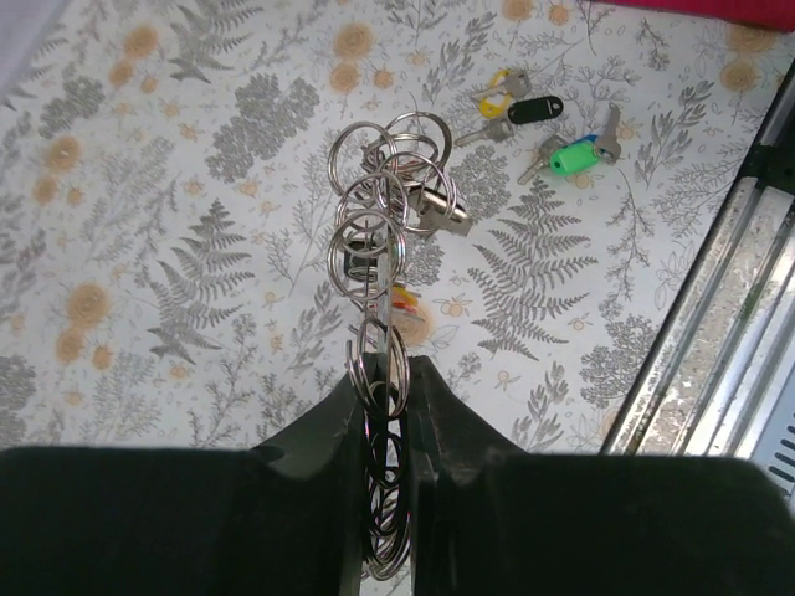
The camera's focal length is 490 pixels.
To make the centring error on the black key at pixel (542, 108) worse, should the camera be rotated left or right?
left
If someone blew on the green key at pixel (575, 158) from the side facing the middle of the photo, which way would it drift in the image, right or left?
right
